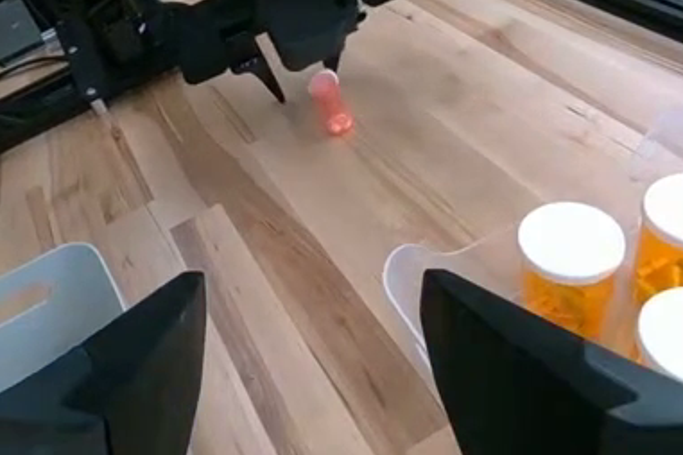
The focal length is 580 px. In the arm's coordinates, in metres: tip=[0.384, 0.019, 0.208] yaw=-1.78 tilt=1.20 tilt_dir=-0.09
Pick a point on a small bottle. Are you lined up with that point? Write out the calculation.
Small bottle: pixel (570, 237)
Spot straight below the gripper: below the image
Offset right in the image ~ 0.092 m
Offset up in the image ~ 0.116 m
Image right, in the arm's axes = (cos(yaw), sin(yaw)) = (cos(-1.78), sin(-1.78)) = (-0.208, -0.978)
Image up, in the arm's axes = (-sin(yaw), cos(yaw)) = (0.978, -0.208)
Move = offset right * image right + offset up * image up = 0.092 * (-0.208, -0.978) + 0.116 * (0.978, -0.208) = (0.094, -0.114) m
Target = tip + move = (0.384, 0.019) + (0.094, -0.114) = (0.478, -0.095) m
Distance to move = sqrt(0.094**2 + (-0.114)**2) = 0.148 m
Lined up (within 0.02 m)? 0.148 >= 0.02, so no
